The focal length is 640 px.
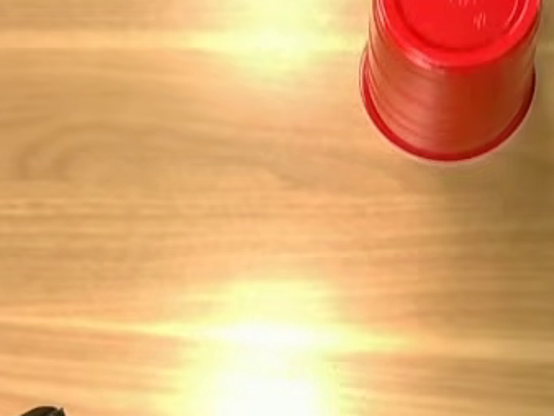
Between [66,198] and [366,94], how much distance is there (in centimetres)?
18.0

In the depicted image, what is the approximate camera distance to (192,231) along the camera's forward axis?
36.6 cm

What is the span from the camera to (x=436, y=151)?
1.070ft

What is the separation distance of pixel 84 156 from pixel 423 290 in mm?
206

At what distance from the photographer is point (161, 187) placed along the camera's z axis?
372 mm

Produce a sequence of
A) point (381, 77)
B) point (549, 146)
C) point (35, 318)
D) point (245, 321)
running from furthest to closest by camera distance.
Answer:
point (35, 318) → point (245, 321) → point (549, 146) → point (381, 77)

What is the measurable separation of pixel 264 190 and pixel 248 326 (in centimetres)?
7.5

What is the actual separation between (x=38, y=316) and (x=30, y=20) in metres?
0.17

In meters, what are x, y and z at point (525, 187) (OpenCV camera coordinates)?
(0.132, -0.011, 0.329)

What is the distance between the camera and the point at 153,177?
0.37 metres

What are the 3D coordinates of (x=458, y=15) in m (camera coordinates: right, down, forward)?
(0.068, -0.072, 0.235)

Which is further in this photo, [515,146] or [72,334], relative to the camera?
[72,334]

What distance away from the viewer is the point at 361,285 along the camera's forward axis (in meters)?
0.34

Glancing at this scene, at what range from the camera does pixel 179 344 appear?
36.2cm

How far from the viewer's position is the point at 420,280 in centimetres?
33.6

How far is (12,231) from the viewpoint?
1.276 feet

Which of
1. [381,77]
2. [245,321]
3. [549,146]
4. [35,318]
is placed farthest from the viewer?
[35,318]

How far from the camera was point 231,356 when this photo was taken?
0.35 m

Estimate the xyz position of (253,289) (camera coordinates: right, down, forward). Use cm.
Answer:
(-1.2, 4.4, 35.6)

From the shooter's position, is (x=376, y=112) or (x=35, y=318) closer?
(x=376, y=112)

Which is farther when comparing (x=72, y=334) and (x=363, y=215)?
(x=72, y=334)

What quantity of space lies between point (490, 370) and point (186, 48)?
0.24 meters
